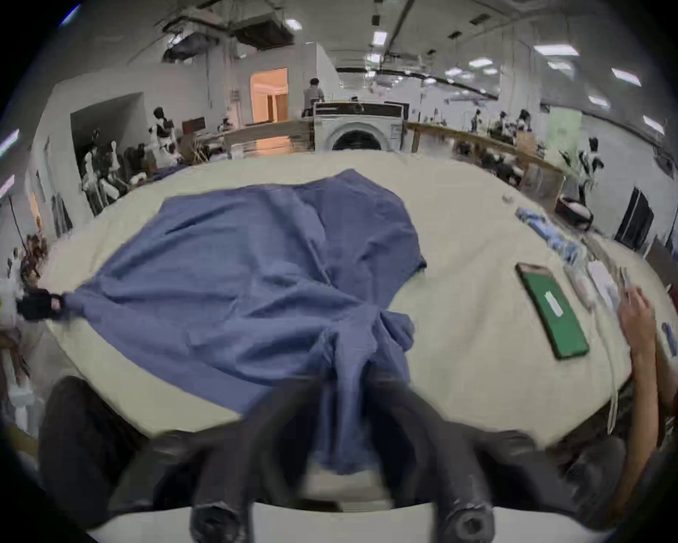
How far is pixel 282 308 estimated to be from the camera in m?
0.205

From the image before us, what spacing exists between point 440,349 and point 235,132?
72.10 inches

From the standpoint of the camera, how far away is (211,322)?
0.197 meters

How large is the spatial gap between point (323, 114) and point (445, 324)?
1.478 metres

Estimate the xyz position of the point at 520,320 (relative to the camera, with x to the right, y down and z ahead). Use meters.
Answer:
(0.214, 0.058, 0.185)

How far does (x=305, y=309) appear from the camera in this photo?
204 millimetres

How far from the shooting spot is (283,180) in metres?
0.553

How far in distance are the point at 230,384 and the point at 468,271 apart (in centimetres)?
29.4

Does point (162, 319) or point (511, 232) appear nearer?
point (162, 319)

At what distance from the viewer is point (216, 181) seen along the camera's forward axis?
621 millimetres

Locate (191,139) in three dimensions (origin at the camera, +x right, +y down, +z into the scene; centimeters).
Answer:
(-327.1, -289.9, 330.4)

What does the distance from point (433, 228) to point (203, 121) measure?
20.915 feet

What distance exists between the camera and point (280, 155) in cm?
91.2

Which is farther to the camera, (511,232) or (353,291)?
(511,232)

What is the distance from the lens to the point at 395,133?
1208 mm

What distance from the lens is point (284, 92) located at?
15.108 feet

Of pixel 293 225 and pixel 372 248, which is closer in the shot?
pixel 372 248

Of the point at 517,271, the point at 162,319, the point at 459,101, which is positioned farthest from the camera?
the point at 459,101

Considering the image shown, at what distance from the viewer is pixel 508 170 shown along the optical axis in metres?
2.741

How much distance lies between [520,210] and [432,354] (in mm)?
554

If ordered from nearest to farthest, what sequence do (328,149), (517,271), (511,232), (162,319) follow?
(162,319)
(517,271)
(511,232)
(328,149)

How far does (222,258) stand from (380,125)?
4.542 ft

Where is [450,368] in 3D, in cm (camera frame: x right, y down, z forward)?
(9.8, 8.6, 15.7)
